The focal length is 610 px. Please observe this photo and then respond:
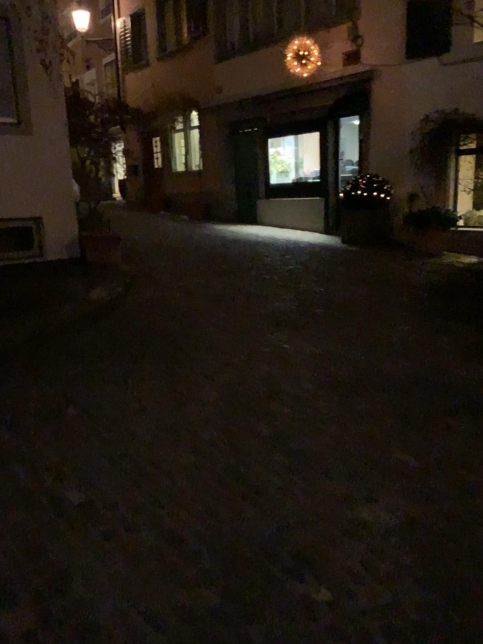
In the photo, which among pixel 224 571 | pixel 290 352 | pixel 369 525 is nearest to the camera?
pixel 224 571

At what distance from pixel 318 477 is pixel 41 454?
4.46 ft

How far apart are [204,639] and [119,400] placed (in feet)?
6.78

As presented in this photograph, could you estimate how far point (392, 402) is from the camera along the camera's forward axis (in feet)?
11.8

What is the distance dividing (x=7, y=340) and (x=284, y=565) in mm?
3537

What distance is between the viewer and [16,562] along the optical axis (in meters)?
2.16

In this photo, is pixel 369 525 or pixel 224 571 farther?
pixel 369 525

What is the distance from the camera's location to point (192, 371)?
13.8ft

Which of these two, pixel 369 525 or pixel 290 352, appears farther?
pixel 290 352

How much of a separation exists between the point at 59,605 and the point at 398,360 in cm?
309

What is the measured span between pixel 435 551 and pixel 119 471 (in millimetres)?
1425

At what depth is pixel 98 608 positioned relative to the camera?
6.27 ft

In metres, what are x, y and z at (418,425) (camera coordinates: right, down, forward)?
(0.96, 0.57, 3.28)

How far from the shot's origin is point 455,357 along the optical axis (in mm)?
4487

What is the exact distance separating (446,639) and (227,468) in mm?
1281

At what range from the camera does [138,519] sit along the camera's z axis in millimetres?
2405

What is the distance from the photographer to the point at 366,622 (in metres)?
1.83

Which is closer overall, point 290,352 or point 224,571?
point 224,571

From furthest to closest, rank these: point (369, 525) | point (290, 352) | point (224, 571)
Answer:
point (290, 352)
point (369, 525)
point (224, 571)

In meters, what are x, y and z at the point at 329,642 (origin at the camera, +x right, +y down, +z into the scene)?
(0.26, 0.94, 1.76)

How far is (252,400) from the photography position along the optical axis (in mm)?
3664

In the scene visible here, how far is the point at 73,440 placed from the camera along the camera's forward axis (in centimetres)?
315

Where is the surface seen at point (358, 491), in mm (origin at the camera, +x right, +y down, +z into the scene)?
(506, 734, 2604)
